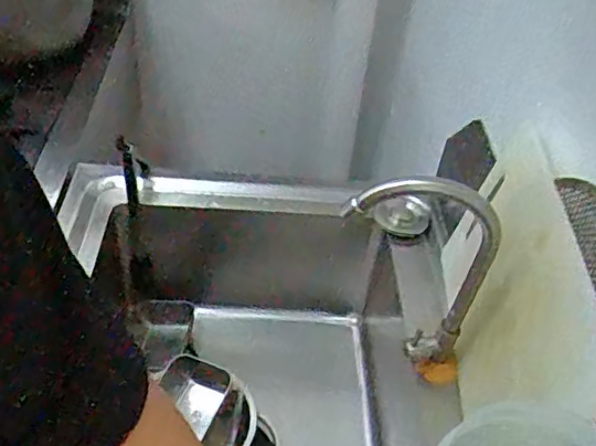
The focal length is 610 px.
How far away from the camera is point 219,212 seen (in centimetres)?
92.8

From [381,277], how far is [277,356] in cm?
21.4

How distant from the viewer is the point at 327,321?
104.7cm

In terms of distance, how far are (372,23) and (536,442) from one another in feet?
2.903

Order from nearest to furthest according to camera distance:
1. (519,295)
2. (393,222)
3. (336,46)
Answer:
1. (519,295)
2. (393,222)
3. (336,46)

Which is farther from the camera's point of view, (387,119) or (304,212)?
(387,119)

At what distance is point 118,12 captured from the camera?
1323 millimetres

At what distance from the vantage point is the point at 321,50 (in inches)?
53.00

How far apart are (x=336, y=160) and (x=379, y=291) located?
65.7 centimetres

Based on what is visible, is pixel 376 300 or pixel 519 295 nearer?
pixel 519 295

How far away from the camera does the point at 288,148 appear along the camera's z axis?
1.604 m

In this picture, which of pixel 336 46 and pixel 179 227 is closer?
pixel 179 227

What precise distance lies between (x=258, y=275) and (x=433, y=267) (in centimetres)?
28.5

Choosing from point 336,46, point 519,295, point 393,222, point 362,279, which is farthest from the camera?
point 336,46

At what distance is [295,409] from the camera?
953mm

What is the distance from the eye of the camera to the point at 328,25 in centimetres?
125.8

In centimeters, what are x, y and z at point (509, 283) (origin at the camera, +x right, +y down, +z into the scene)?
(22.2, 6.3, 64.5)

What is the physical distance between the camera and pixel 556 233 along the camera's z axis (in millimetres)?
605

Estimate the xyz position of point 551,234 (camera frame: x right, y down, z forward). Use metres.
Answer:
(0.251, 0.011, 0.608)

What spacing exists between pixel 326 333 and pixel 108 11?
83.9 centimetres

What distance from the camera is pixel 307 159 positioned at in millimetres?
1638

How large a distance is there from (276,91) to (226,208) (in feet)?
2.095

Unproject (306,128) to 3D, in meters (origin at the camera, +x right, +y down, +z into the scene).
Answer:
(0.021, -0.240, 1.564)
